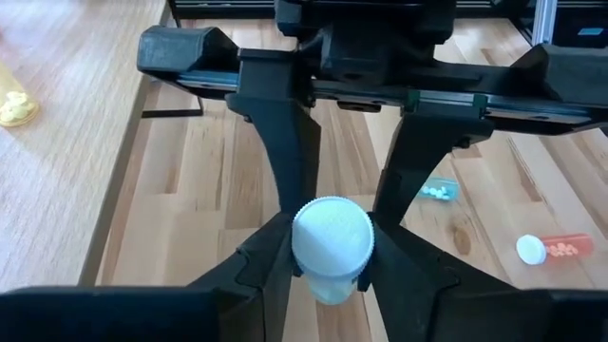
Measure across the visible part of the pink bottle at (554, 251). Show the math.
Physical size ≈ 2.4 cm
Edges: (554, 236), (555, 260)
Size in the image = √((555 - 554)² + (260 - 236)²) = 24 px
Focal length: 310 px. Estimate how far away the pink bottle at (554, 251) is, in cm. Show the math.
Distance from the camera = focal length · physical size / size in the image = 310 · 2.4 / 24 = 31.0 cm
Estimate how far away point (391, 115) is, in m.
0.401
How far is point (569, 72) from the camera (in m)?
0.111
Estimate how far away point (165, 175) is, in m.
0.334
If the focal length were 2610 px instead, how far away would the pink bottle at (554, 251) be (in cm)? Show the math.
Distance from the camera = focal length · physical size / size in the image = 2610 · 2.4 / 24 = 261.0 cm
